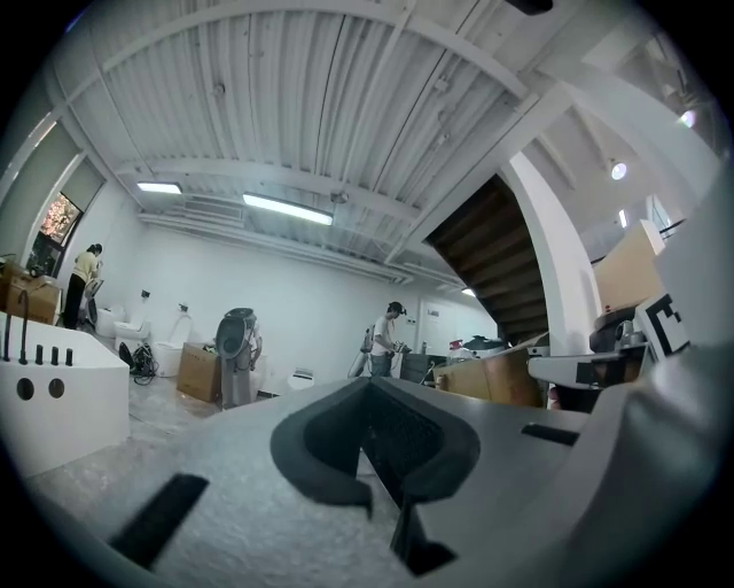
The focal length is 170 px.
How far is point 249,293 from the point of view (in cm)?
272.3

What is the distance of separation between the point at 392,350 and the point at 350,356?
1122 mm

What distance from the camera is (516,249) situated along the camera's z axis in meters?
1.670

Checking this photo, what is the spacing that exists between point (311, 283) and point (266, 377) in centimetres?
182.5

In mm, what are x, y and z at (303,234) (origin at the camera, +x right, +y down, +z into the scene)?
(-1170, -1032, 3020)

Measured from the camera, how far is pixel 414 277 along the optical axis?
3314mm

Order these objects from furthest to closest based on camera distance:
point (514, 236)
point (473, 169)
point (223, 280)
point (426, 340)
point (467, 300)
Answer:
point (467, 300), point (426, 340), point (223, 280), point (514, 236), point (473, 169)

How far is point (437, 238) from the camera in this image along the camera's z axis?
2.365m

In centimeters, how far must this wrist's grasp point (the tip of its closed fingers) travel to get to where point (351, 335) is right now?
311.2

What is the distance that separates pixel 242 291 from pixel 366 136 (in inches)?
117.38

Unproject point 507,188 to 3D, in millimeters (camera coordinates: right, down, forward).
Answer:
(1411, -1018, 1296)

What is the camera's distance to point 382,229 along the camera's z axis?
8.708ft

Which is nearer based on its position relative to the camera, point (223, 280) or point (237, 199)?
point (237, 199)

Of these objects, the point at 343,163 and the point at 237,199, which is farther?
the point at 237,199

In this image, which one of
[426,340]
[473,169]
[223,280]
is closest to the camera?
[473,169]

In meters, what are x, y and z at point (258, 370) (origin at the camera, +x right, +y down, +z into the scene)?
(-1.695, 1.258, 2.320)

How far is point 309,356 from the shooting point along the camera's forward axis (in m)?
2.769

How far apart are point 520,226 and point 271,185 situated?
3158 mm

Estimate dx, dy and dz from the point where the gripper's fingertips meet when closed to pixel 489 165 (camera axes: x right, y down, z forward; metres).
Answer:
(1.082, -1.162, 1.035)

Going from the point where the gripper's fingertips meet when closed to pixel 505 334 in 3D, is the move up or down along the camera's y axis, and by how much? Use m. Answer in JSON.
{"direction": "down", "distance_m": 0.740}

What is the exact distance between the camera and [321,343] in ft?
9.521

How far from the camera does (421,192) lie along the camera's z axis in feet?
6.176

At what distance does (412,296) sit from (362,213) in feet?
7.089

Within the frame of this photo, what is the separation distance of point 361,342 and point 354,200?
2.376 meters

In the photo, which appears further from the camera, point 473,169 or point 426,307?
point 426,307

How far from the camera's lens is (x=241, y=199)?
2048 mm

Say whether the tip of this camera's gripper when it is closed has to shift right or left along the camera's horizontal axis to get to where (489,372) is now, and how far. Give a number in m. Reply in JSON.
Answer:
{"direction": "right", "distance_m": 0.630}
